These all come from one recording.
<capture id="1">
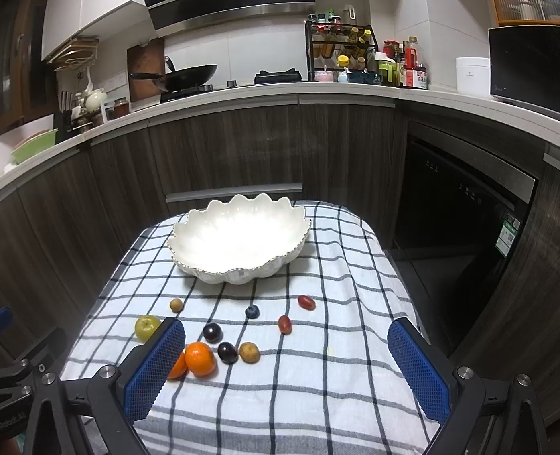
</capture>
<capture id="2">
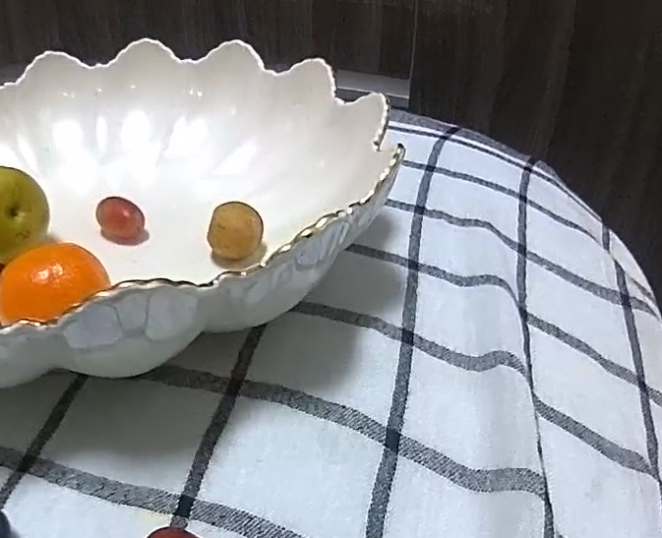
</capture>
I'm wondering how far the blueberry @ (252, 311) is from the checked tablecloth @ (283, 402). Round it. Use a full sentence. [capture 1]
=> distance from the checked tablecloth @ (283, 402) to the blueberry @ (252, 311) is roughly 6 inches
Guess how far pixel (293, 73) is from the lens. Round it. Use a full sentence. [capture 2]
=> Pixel (293, 73) appears at a camera distance of 13 inches.
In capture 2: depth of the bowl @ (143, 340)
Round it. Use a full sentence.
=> In camera coordinates, the bowl @ (143, 340) has a depth of 7 inches.
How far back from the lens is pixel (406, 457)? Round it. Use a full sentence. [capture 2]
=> Measured from the camera, pixel (406, 457) is 8 inches away.
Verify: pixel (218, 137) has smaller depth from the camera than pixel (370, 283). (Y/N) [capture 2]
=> N
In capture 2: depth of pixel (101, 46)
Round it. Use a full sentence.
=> The estimated depth of pixel (101, 46) from the camera is 29 inches.
